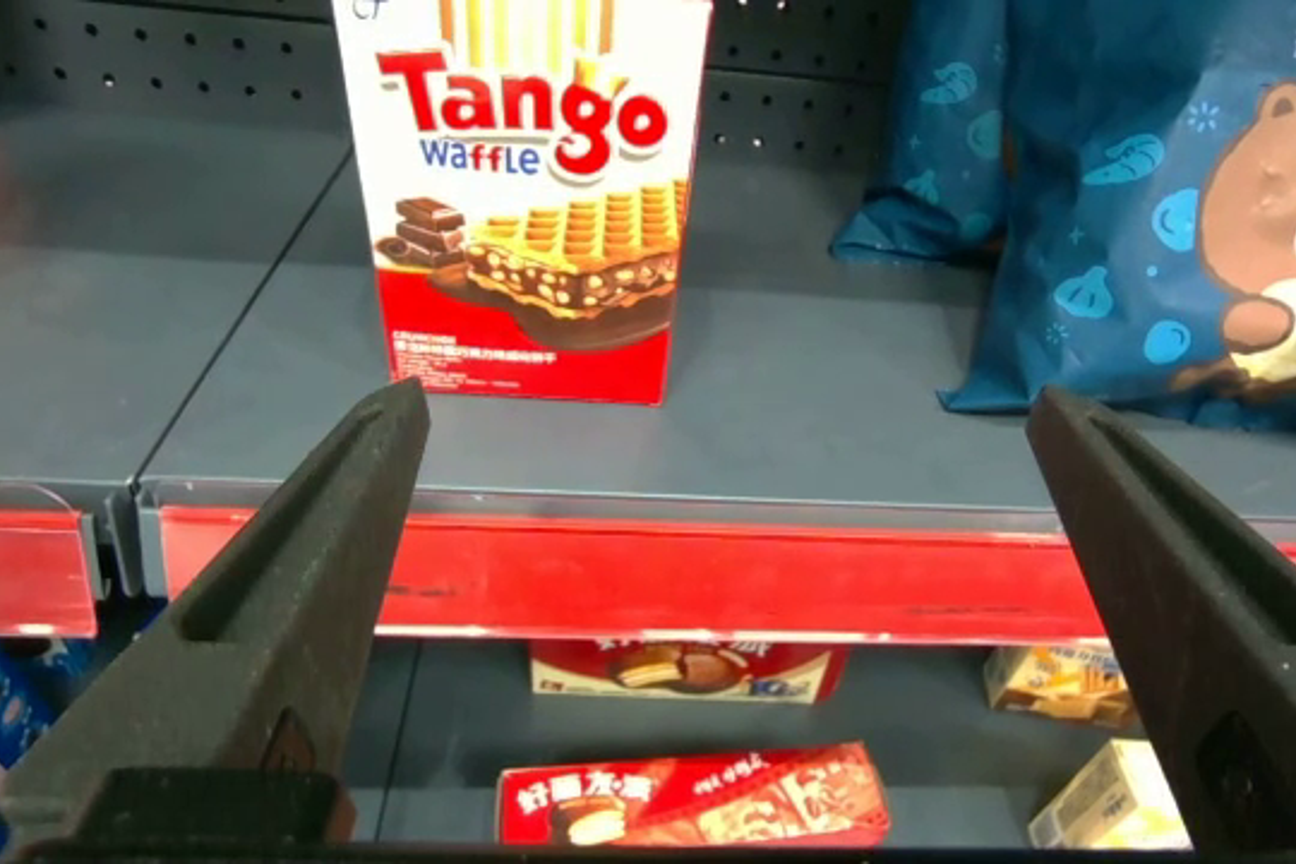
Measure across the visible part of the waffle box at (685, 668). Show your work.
Actual size ≈ 26.9 cm
Edges: (530, 663), (837, 674)
Apparent size = √((837 - 530)² + (674 - 663)²) = 307 px
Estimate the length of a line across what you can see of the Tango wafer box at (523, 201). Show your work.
Actual size ≈ 10.9 cm
Edges: (366, 201), (687, 201)
Apparent size = 687 - 366 = 321 px
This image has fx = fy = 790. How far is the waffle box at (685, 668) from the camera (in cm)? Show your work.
Distance = focal length · actual size / apparent size = 790 · 26.9 / 307 = 69.2 cm
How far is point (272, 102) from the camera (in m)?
0.47
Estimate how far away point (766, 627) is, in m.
0.29
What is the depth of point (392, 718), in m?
0.68
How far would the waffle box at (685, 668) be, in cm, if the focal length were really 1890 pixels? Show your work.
Distance = focal length · actual size / apparent size = 1890 · 26.9 / 307 = 165.6 cm
